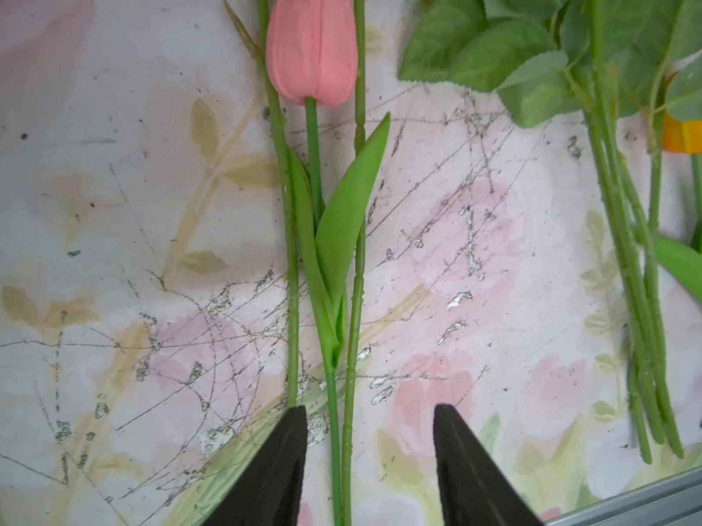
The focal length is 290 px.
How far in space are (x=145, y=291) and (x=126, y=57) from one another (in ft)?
0.324

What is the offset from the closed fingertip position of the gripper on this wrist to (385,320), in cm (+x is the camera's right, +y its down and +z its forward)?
(1.5, -1.7, 8.0)

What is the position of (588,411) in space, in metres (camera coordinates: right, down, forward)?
(0.180, 0.105, 0.215)

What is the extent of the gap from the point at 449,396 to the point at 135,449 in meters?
0.184

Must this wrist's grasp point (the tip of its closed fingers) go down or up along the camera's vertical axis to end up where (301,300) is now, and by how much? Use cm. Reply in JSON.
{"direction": "up", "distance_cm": 2.9}

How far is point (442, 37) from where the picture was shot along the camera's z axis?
0.136 meters

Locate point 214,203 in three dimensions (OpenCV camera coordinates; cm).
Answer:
(-6.7, -2.8, 15.0)

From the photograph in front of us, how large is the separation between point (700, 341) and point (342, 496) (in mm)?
296

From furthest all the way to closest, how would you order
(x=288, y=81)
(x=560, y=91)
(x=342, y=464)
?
(x=342, y=464), (x=560, y=91), (x=288, y=81)

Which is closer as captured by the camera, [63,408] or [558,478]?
[63,408]

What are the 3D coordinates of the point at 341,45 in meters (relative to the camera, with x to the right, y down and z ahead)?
(-0.003, -0.078, 0.112)

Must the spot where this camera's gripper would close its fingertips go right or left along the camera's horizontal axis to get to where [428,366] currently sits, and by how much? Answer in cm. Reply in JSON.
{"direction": "right", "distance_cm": 4.3}

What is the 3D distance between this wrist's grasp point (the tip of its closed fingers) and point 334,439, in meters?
0.101

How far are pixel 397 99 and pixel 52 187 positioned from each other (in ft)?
0.539

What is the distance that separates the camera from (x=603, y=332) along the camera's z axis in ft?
0.662

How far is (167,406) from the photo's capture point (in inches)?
6.63

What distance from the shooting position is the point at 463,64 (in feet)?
0.408

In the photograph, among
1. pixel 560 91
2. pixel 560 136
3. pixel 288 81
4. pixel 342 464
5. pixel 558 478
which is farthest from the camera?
pixel 558 478

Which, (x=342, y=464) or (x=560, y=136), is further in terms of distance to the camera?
(x=342, y=464)

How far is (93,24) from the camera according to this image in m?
0.129

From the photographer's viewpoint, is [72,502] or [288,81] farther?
[72,502]

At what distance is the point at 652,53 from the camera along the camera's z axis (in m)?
0.145

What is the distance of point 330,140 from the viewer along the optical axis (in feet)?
0.495

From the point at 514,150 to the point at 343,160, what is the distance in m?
0.100

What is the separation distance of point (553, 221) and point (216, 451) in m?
0.241

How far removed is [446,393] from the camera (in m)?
0.193

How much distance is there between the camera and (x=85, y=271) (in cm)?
14.9
